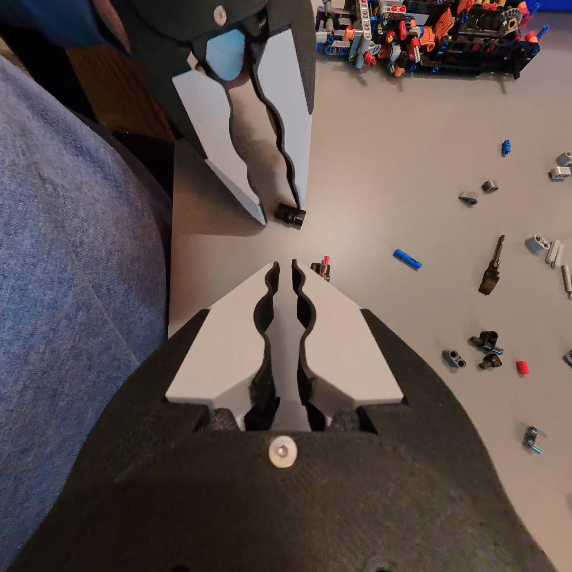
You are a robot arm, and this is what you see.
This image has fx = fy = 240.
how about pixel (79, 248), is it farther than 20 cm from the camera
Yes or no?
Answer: no
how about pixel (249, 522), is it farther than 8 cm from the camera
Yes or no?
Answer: no
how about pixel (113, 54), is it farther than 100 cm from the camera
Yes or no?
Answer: no
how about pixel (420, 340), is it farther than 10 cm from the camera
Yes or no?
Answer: yes
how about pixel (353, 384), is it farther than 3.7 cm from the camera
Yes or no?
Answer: yes
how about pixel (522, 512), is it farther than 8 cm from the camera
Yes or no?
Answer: yes
